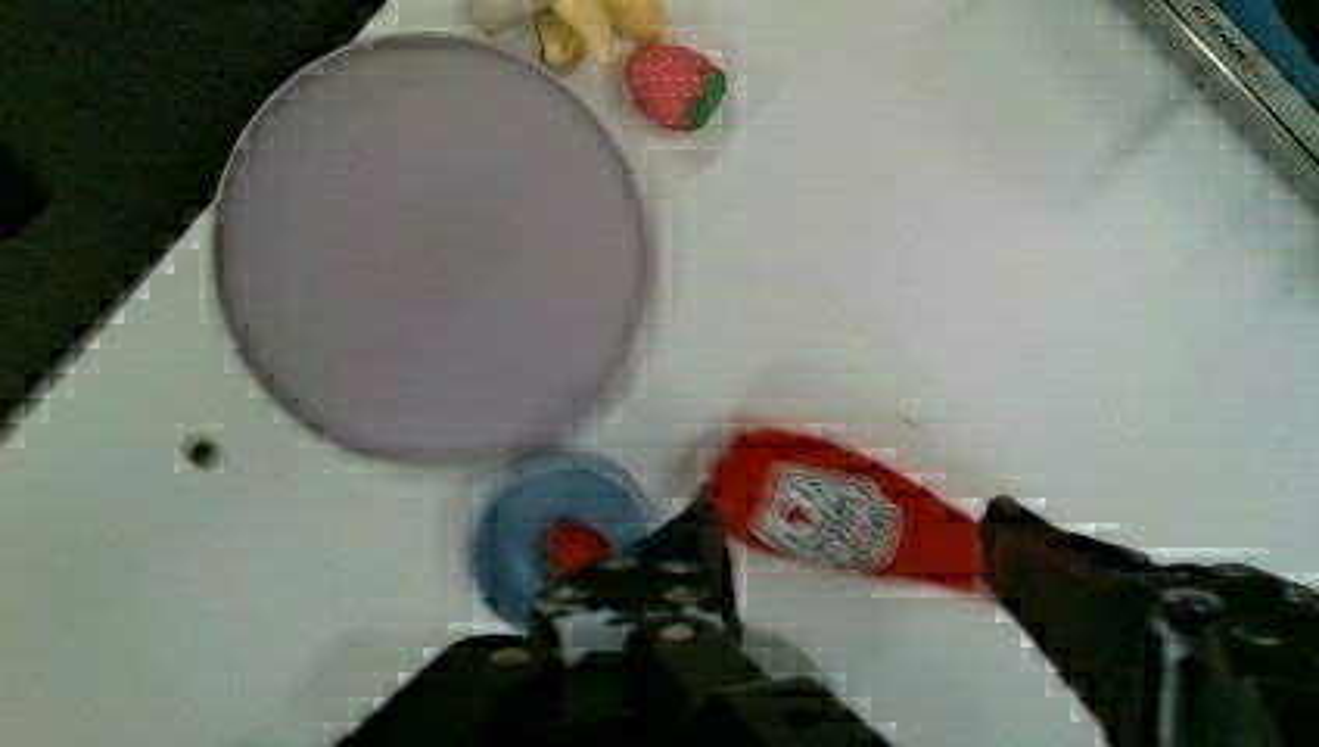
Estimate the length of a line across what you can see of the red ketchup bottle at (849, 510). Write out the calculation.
Real size ≈ 7.1 cm
Endpoints: (830, 569), (867, 457)
Size in pixels = √((867 - 830)² + (569 - 457)²) = 118 px
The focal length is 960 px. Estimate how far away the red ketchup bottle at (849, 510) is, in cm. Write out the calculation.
Depth = focal length × real size / size in pixels = 960 × 7.1 / 118 = 57.8 cm
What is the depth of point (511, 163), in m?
0.53
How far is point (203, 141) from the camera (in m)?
1.22
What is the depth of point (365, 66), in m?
0.51
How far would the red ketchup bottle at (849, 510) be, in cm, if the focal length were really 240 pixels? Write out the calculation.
Depth = focal length × real size / size in pixels = 240 × 7.1 / 118 = 14.4 cm
